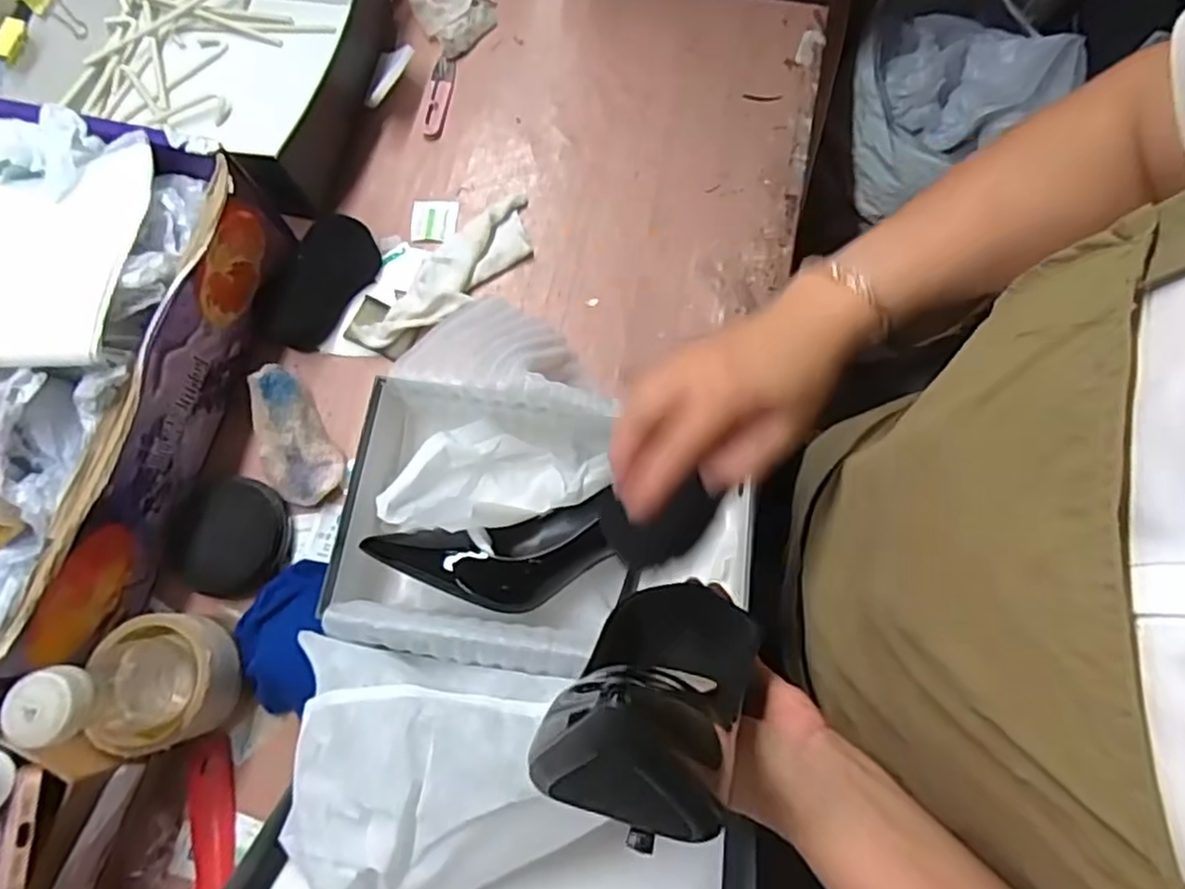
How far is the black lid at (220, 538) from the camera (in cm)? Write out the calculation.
Edges: (165, 538), (291, 538)
True size ≈ 10.4 cm
Size in pixels = 291 - 165 = 126 px
Focal length ≈ 700 px
Distance from the camera = focal length * true size / size in pixels = 700 * 10.4 / 126 = 57.8 cm
